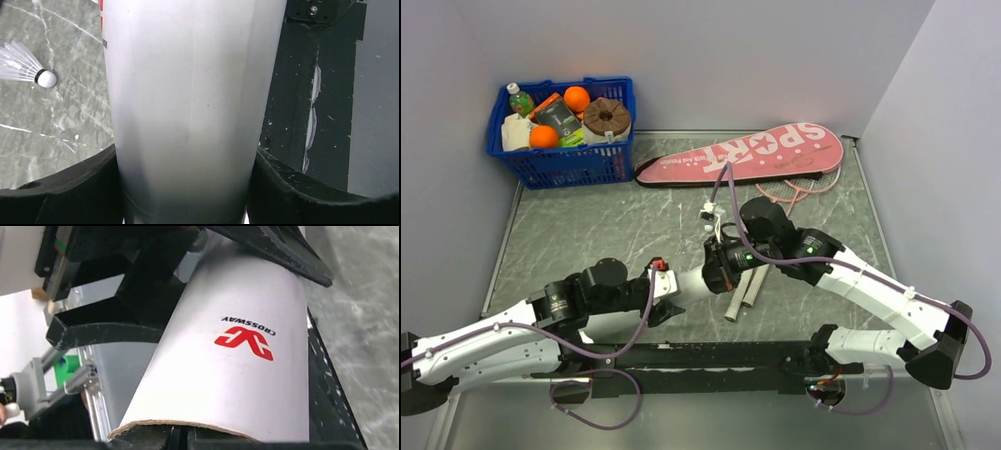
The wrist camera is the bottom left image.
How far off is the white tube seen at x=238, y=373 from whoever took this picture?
9.7 cm
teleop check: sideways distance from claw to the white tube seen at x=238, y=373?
Right 1.6 cm
